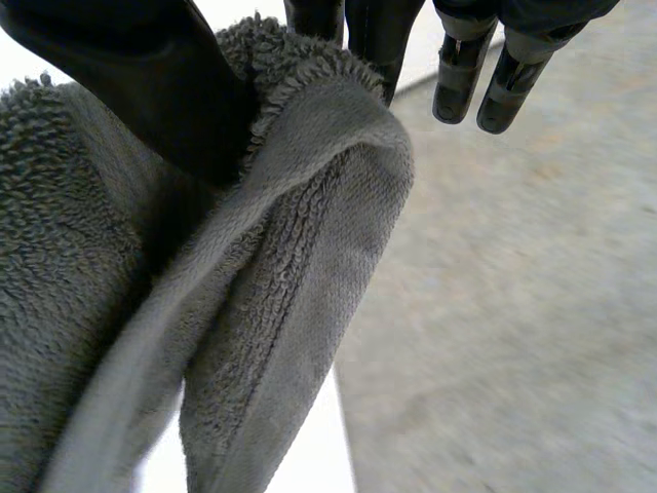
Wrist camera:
Relative to the camera, the surface at x=612, y=365 sits at a depth of 18.8in.
From where the picture was taken, the surface at x=418, y=386 is about 22.1in away.
Relative to the camera, the surface at x=497, y=466 sits at a depth of 18.9in.
In camera coordinates, the surface at x=476, y=458 has a depth of 19.4in.
The depth of the surface at x=585, y=449 is 17.8in.
The surface at x=533, y=286 is at a depth of 21.9in.
